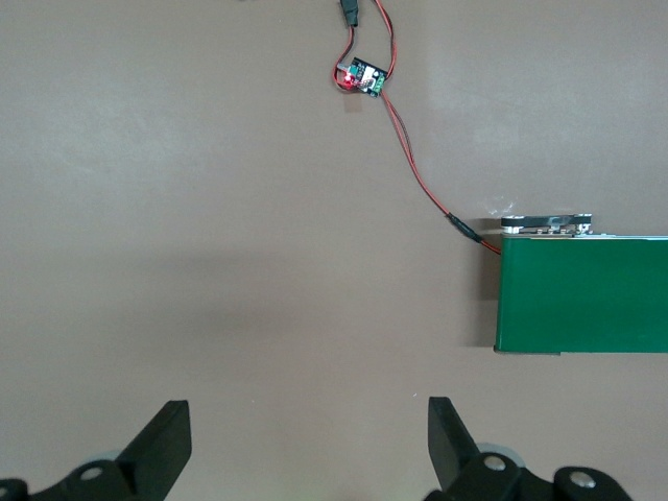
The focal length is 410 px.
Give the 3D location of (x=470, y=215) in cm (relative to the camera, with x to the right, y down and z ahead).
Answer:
(18.5, -5.5, 56.3)

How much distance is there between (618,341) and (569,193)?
7.97 inches

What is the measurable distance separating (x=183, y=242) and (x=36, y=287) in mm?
249

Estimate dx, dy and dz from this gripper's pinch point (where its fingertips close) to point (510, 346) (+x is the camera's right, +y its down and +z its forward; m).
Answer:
(0.235, 0.055, 0.356)

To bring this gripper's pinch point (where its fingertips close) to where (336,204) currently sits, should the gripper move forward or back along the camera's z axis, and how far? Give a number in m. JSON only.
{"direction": "forward", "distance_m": 0.406}

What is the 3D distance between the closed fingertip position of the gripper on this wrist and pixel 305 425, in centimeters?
51.4

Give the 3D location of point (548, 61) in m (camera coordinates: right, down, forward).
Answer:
(0.275, -0.253, 0.522)

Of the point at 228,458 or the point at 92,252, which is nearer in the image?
the point at 92,252

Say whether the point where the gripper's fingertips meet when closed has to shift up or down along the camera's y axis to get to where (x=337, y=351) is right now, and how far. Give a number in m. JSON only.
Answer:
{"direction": "down", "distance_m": 0.083}

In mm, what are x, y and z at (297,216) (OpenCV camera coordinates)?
(-56, -55, 576)

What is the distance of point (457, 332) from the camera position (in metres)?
0.594

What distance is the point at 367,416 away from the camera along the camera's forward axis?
626 mm

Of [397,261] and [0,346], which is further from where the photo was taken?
[0,346]

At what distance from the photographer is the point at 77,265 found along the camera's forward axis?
60.7cm

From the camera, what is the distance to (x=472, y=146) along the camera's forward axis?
54.6 centimetres

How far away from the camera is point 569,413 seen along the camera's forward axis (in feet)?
1.989

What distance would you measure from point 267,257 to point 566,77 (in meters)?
0.469

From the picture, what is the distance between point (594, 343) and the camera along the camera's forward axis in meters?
0.511

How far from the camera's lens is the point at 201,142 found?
564 mm

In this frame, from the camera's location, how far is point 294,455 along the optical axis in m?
0.645

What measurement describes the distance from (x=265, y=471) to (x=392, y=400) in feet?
0.793

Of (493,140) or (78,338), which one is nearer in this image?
(493,140)

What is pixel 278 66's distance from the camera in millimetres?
541

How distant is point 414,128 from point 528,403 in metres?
0.440

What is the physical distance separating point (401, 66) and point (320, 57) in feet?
0.352

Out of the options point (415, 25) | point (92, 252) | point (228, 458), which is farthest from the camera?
point (228, 458)

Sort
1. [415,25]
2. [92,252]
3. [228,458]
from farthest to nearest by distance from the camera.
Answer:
1. [228,458]
2. [92,252]
3. [415,25]
